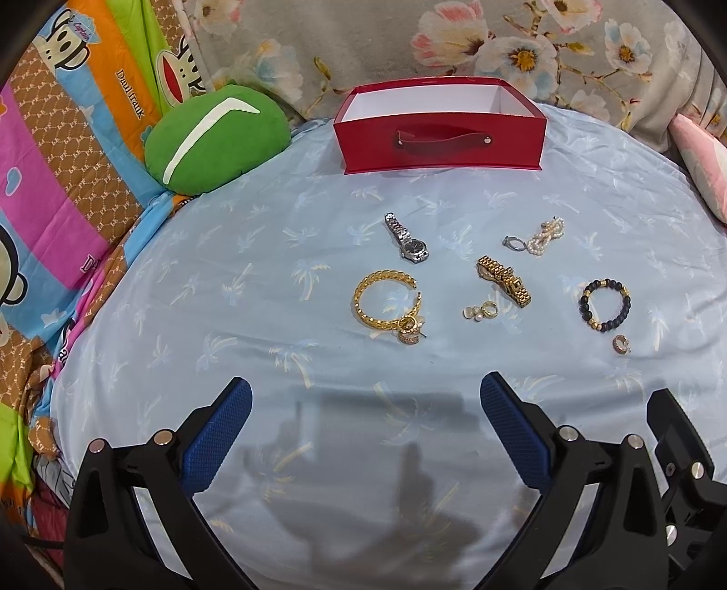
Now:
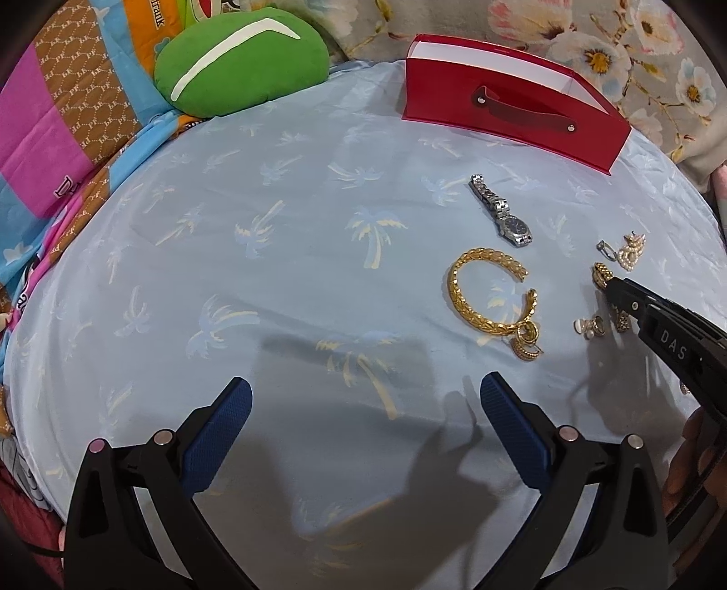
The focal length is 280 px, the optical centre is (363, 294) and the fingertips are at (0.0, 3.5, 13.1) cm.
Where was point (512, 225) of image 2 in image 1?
[411, 247]
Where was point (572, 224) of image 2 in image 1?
[476, 231]
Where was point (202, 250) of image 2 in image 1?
[201, 305]
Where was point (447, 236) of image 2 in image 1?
[359, 267]
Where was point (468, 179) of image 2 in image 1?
[384, 218]
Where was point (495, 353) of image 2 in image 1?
[385, 342]
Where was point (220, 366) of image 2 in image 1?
[214, 374]
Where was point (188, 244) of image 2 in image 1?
[191, 302]
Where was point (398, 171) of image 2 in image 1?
[329, 227]
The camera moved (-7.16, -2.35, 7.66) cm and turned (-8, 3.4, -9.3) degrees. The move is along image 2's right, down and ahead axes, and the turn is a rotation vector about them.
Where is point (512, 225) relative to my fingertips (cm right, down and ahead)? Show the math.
Same point in image 1: (411, 247)
Lens distortion: too large to triangulate
Depth ≈ 18.4 cm
Right of the camera ≈ 11.2 cm
Down from the camera ≈ -5.2 cm
Offset = (right, down, depth) - fingertips = (11.2, -5.2, 18.4) - (0.0, 3.5, 13.1) = (11.2, -8.7, 5.3) cm
Is that point where the fingertips would close? no
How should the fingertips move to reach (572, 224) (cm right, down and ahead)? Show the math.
Same point in image 1: (476, 231)
Lens distortion: too large to triangulate
Depth ≈ 19.6 cm
Right of the camera ≈ 19.0 cm
Down from the camera ≈ -6.3 cm
Offset = (right, down, depth) - fingertips = (19.0, -6.3, 19.6) - (0.0, 3.5, 13.1) = (19.0, -9.8, 6.5) cm
Is that point where the fingertips would close? no
